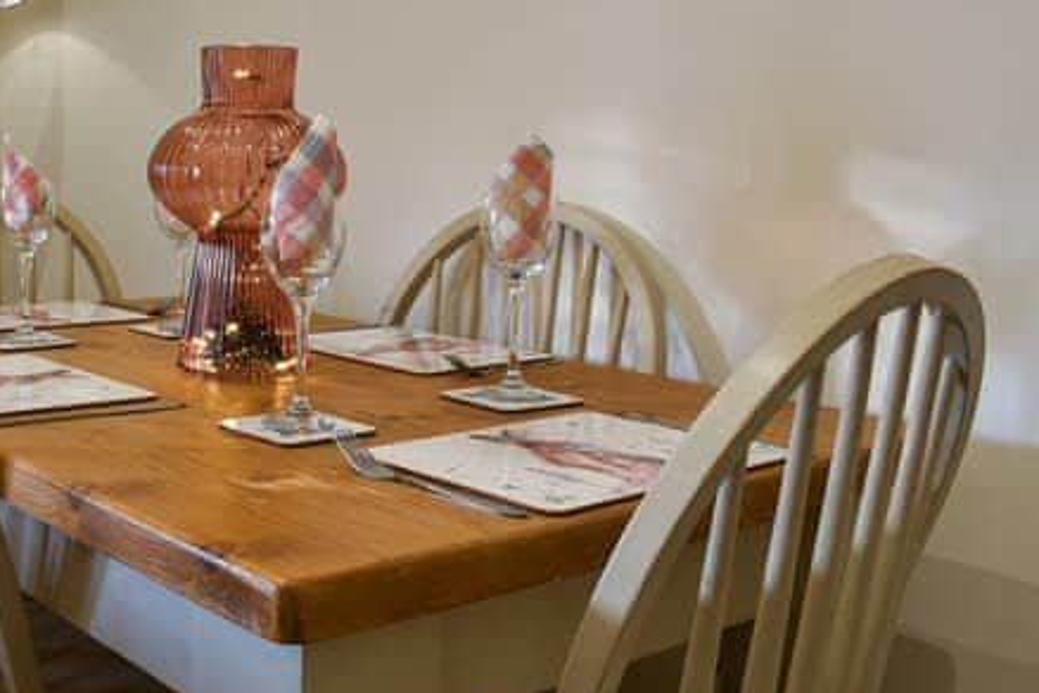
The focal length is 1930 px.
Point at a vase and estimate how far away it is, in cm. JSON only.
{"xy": [231, 207], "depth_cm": 212.8}
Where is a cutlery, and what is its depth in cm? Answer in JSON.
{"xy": [79, 414], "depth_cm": 190.2}
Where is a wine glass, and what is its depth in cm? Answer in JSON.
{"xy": [515, 264], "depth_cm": 200.2}
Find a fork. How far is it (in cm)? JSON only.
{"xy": [413, 480], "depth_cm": 168.3}
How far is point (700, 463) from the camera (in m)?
1.373
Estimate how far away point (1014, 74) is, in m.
1.972
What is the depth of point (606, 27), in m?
2.379
